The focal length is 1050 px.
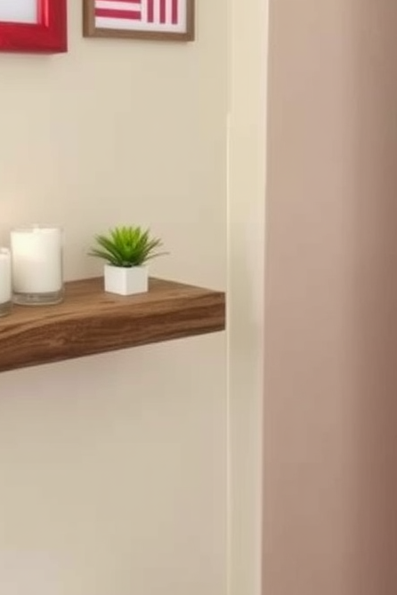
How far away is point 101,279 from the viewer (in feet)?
4.48

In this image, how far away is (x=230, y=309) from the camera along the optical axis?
4.96 ft

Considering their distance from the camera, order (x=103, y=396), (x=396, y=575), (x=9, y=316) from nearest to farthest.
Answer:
1. (x=9, y=316)
2. (x=103, y=396)
3. (x=396, y=575)

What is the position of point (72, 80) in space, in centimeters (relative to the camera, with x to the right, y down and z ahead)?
(-16, -28, 132)

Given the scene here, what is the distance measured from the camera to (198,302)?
4.22ft

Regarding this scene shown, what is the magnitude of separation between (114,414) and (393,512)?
54 cm

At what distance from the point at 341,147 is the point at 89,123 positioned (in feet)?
1.29

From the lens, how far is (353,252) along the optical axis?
1.57 m

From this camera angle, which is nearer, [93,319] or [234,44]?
[93,319]

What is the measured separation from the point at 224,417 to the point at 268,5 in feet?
1.92

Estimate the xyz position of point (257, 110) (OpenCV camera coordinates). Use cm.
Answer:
(8, -26, 143)

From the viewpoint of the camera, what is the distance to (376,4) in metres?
1.53

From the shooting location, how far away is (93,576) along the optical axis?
56.1 inches

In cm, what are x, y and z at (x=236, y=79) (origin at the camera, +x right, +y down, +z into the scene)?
(5, -31, 147)

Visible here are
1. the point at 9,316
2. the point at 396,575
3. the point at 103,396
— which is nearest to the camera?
the point at 9,316

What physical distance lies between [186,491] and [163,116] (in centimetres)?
53

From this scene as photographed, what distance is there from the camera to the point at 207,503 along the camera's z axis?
5.05ft

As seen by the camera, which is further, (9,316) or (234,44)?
(234,44)

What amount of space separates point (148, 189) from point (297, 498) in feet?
1.66

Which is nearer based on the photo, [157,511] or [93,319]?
[93,319]

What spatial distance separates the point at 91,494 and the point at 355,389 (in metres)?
0.44

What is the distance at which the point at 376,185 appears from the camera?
1582mm

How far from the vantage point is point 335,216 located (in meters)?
1.53
